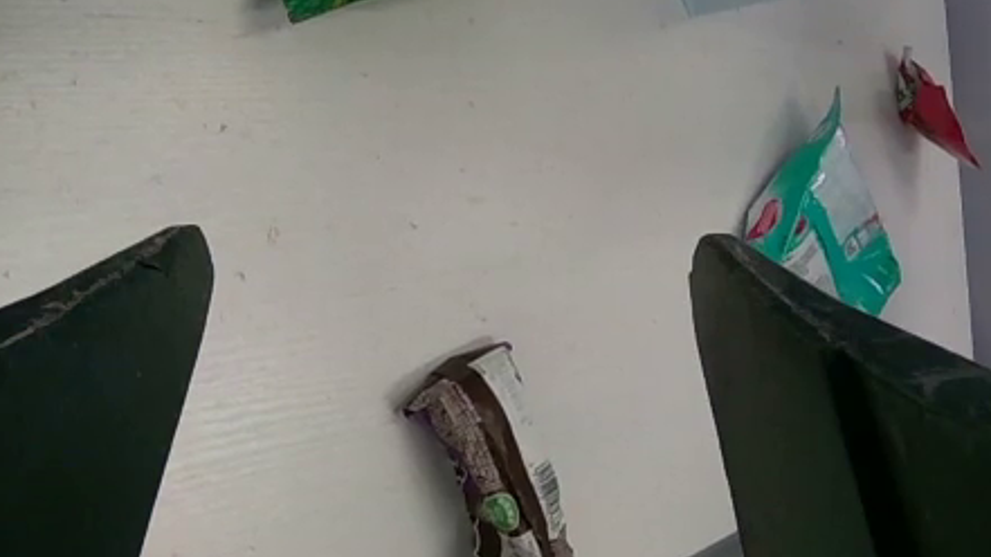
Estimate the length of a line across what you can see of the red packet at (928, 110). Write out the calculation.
True size: about 8.8 cm
Edge pixels: (899, 75), (976, 168)
Size in the image = sqrt((976 - 899)^2 + (168 - 75)^2) = 121 px
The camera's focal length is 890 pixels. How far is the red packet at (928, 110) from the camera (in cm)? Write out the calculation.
Depth = focal length * true size / size in the image = 890 * 8.8 / 121 = 64.7 cm
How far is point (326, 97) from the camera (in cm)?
35.7
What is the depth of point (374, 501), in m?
0.360
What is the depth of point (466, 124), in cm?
40.3
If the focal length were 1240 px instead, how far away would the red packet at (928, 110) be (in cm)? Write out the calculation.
Depth = focal length * true size / size in the image = 1240 * 8.8 / 121 = 90.2 cm
